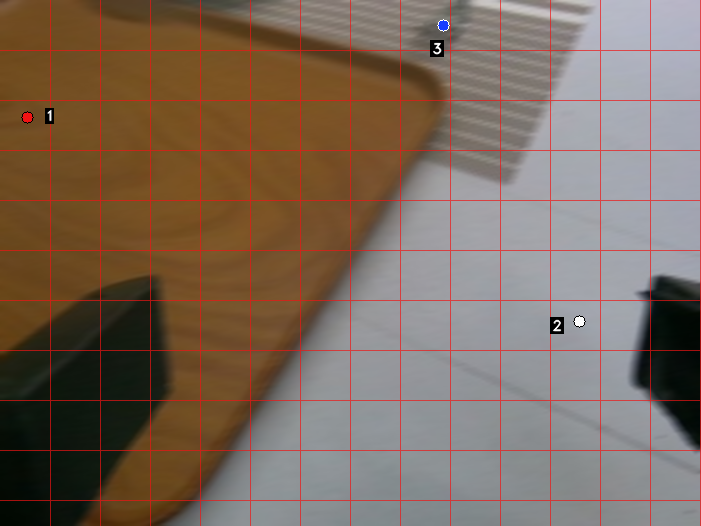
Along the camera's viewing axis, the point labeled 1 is 11.6 inches out.
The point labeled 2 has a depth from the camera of 7.6 inches.
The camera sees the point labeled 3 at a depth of 12.3 inches.
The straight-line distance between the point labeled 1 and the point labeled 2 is 13.0 inches.
